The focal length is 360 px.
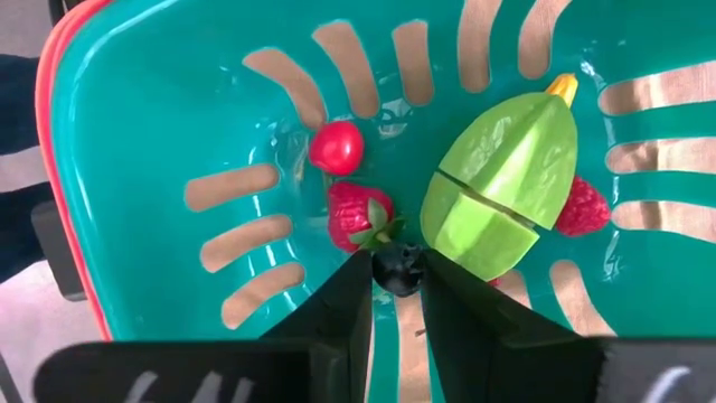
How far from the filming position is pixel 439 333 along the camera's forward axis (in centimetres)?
8.5

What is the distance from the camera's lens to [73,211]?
0.105m

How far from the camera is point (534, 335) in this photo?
0.058 meters

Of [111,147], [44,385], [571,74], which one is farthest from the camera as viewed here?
[571,74]

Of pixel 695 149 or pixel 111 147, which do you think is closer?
pixel 111 147

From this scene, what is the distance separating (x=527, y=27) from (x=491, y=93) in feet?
0.101

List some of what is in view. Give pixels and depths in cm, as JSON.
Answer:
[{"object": "small dark fruit", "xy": [397, 266], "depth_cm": 10.3}, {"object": "strawberry", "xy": [356, 213], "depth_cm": 15.9}, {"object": "red cherry", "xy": [337, 147], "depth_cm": 15.7}, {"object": "raspberry", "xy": [582, 207], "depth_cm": 15.7}]

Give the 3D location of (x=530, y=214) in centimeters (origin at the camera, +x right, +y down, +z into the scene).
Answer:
(6.1, 0.5, 13.3)

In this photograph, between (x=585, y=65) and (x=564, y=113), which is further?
(x=585, y=65)

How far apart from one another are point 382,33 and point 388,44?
0.011 meters

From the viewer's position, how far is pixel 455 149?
0.144 meters

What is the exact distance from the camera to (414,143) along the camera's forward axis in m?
0.177

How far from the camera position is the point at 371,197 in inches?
6.29

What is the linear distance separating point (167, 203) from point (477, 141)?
11.8cm

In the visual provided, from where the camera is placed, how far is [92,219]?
0.107 metres

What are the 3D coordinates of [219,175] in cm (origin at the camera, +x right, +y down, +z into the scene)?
(-6.4, -1.2, 16.2)

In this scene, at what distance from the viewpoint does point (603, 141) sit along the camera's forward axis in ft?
0.541
